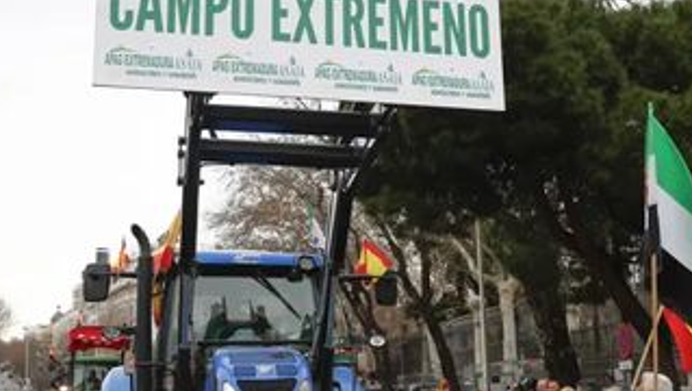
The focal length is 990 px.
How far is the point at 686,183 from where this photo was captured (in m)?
7.06

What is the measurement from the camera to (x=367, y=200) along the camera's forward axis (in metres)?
16.8

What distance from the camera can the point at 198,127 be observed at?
648 centimetres

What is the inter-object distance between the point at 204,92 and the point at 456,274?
31.7 meters

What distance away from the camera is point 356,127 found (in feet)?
22.6

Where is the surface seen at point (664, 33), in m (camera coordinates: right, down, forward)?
(5.01, -2.56, 15.24)

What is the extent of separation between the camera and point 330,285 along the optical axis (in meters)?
7.08

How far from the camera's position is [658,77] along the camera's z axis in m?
15.2

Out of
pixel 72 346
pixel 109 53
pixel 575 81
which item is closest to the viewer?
pixel 109 53

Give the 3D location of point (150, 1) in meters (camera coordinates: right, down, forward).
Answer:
(-1.23, -1.23, 6.58)

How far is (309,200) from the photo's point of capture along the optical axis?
31831 millimetres

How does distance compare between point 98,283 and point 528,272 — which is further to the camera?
point 528,272

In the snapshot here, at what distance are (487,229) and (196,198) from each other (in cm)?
1548

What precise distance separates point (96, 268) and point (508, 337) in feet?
74.0

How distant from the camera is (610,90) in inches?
574

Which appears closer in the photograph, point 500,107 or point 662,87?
point 500,107

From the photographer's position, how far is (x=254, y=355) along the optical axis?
21.5ft

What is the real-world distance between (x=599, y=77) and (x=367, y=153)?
8659mm

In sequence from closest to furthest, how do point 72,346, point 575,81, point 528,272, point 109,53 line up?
point 109,53, point 575,81, point 528,272, point 72,346

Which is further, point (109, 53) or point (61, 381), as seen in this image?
point (61, 381)

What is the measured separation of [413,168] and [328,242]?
8.29 m

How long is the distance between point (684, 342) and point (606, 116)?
7238mm

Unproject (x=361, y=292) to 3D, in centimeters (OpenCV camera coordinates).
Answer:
(13, 84, 858)
